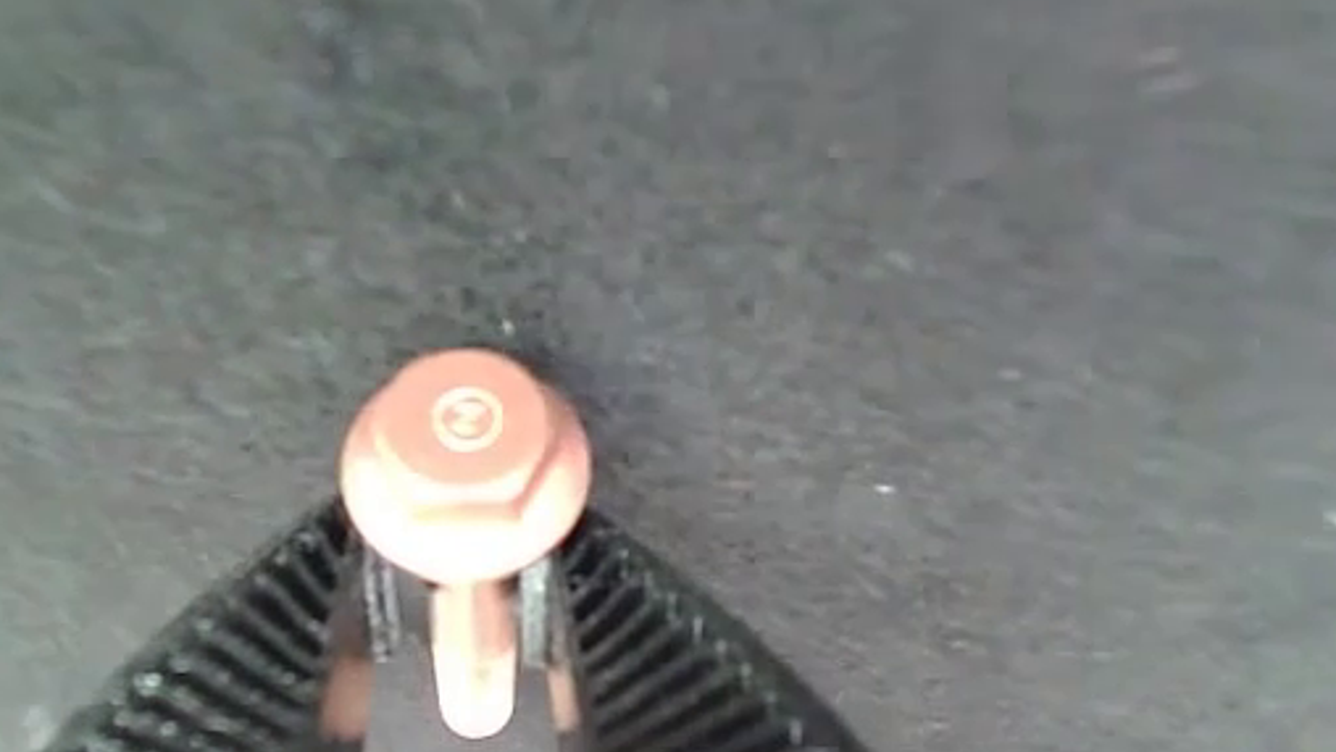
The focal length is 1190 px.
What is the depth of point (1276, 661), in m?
0.12
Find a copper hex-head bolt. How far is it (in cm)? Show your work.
Position in the image: (466, 458)
Edge pixels: (342, 496), (531, 562)
Size in pixels = √((531 - 342)² + (562 - 496)²) = 200 px
Real size ≈ 1.8 cm
Distance from the camera = focal length × real size / size in pixels = 1190 × 1.8 / 200 = 10.7 cm
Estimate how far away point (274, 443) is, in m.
0.13
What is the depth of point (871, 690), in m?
0.14
